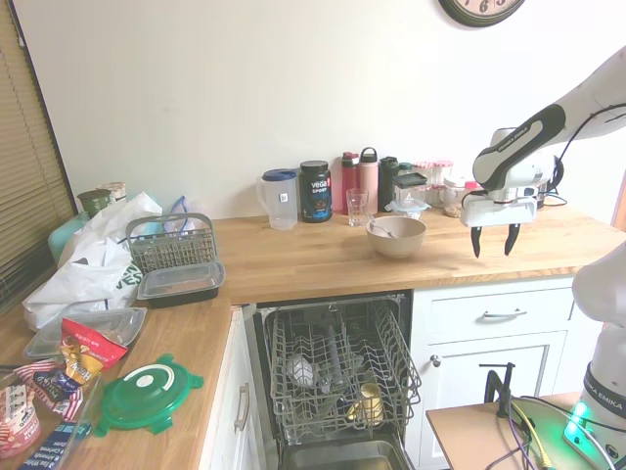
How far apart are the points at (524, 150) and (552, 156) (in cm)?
14.8
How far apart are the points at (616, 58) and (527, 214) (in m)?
0.48
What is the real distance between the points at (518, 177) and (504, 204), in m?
0.15
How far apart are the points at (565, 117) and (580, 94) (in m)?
0.04
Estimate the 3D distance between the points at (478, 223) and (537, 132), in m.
0.33
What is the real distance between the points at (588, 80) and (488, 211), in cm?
40.5
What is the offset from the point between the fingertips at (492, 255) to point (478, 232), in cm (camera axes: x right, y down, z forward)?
-5.6, -6.3, -4.1
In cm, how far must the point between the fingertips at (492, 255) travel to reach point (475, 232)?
9.9
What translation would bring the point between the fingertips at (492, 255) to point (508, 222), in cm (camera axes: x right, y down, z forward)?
1.8, -8.9, -5.2
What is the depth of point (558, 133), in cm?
72.7
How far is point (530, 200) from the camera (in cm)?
101.8
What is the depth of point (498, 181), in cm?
86.6
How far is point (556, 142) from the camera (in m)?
0.75
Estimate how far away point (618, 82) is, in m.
0.62
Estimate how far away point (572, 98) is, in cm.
70.6
